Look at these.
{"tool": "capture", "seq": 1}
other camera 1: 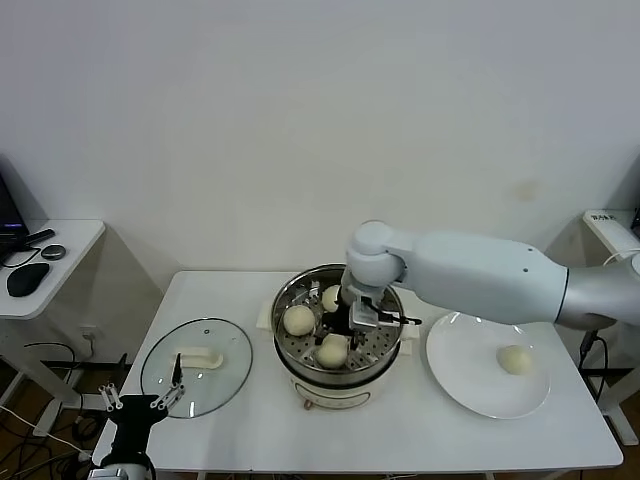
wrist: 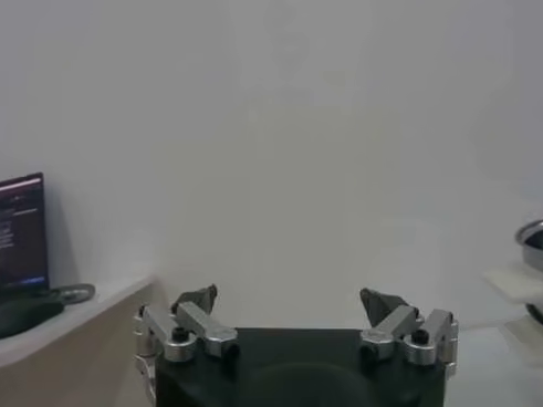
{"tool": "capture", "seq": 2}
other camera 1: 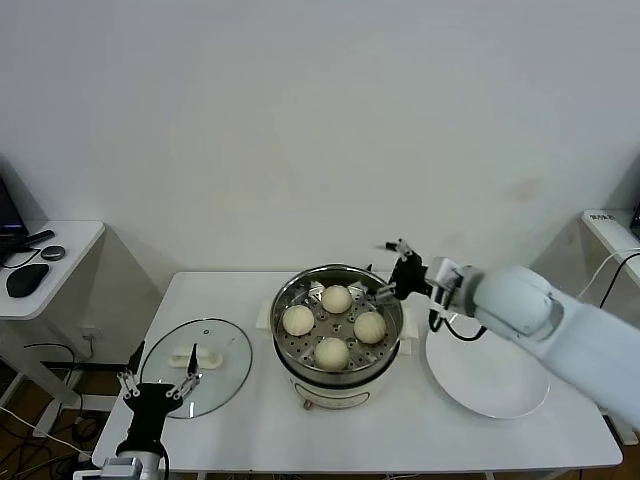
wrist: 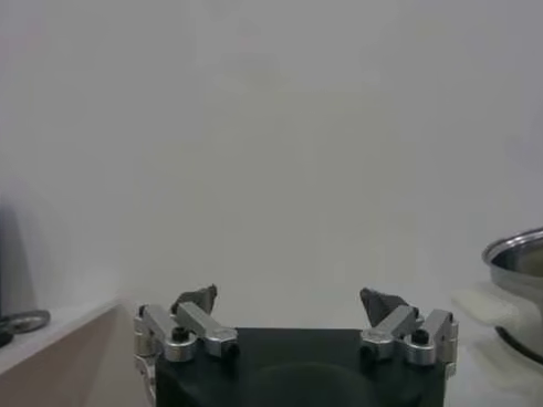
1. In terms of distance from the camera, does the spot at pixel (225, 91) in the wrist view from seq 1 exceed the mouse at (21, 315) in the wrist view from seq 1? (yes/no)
yes
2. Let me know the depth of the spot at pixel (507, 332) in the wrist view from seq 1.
around 37.7 cm
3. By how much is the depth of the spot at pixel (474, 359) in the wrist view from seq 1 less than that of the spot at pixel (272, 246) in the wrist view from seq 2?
13.7 cm
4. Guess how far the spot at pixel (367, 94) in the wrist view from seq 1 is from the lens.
around 66.5 cm
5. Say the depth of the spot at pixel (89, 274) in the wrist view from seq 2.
around 73.9 cm
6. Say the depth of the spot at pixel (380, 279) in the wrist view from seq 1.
around 68.5 cm
